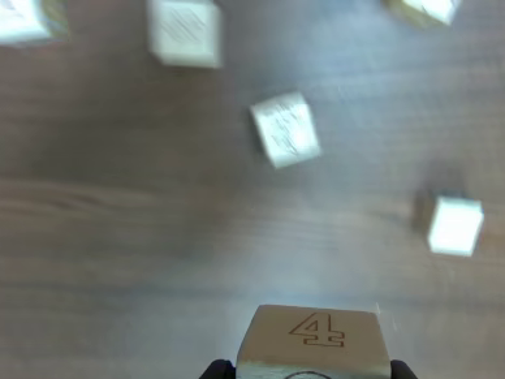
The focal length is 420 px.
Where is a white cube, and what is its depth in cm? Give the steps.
Location: (284, 119)
Edges: (276, 98), (298, 162)
Span in the image = sqrt((298 - 276)^2 + (162 - 98)^2) = 68 px
True span ≈ 3.7 cm
Distance = focal length * true span / span in the image = 420 * 3.7 / 68 = 22.9 cm
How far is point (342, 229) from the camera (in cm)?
29.5
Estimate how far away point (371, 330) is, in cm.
9.7
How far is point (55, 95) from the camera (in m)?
0.248
